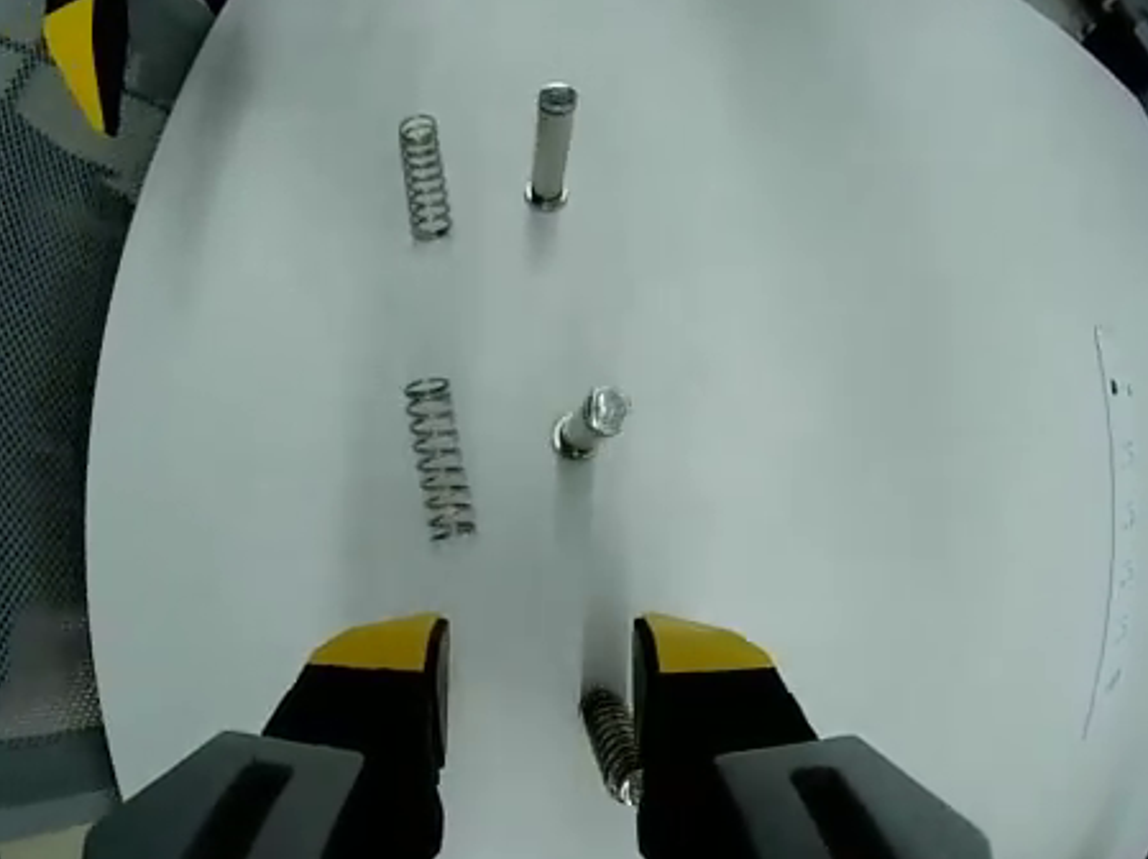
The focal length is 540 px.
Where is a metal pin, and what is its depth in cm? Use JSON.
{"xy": [556, 103], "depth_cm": 14.3}
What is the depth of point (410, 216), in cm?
19.7
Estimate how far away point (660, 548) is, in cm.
17.4
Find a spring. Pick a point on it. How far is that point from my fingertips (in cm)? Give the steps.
Where the fingertips would meet: at (536, 640), depth: about 12.5 cm
Spring: at (435, 441), depth: about 17.9 cm
Forward = object depth - fingertip depth = 17.9 - 12.5 = 5.4 cm
Right of the fingertips: about -3.2 cm
Down from the fingertips: about -4.5 cm
Straight-line distance = sqrt(forward^2 + right^2 + down^2) = sqrt(5.4^2 + (-3.2)^2 + (-4.5)^2) = 7.7 cm
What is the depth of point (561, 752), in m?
0.157
